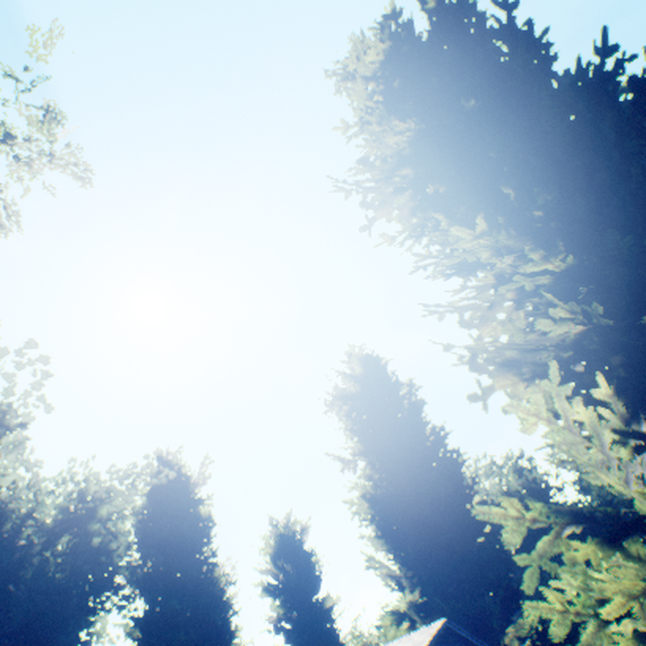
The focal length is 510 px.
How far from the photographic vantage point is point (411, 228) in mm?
10271

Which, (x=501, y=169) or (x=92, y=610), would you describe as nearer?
(x=501, y=169)

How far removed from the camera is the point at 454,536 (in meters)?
29.4

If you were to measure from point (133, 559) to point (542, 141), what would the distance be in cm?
3056

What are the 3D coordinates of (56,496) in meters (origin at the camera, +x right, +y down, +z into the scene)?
(-14.49, 9.23, 26.90)

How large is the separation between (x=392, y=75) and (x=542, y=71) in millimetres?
4006

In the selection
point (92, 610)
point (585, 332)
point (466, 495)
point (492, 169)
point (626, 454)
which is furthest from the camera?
point (466, 495)

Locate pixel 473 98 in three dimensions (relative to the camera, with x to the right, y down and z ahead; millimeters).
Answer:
(2583, -3967, 8804)

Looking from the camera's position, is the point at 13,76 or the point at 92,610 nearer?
the point at 13,76

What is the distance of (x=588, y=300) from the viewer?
6.83 m

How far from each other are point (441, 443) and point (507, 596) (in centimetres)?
827

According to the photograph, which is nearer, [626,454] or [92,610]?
[626,454]

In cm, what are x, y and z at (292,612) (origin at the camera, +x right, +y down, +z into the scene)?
(-227, 1912, 3586)

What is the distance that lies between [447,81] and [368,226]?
3347 millimetres

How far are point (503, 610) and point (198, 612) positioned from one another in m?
16.3

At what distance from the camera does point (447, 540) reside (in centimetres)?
2952

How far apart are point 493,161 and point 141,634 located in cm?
2987

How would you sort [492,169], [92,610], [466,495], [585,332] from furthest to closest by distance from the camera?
1. [466,495]
2. [92,610]
3. [492,169]
4. [585,332]

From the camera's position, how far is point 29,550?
92.5 ft

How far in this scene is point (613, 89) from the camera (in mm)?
7200

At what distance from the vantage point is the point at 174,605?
27.1m

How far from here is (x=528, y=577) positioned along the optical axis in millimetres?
5750

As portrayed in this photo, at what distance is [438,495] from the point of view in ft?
105
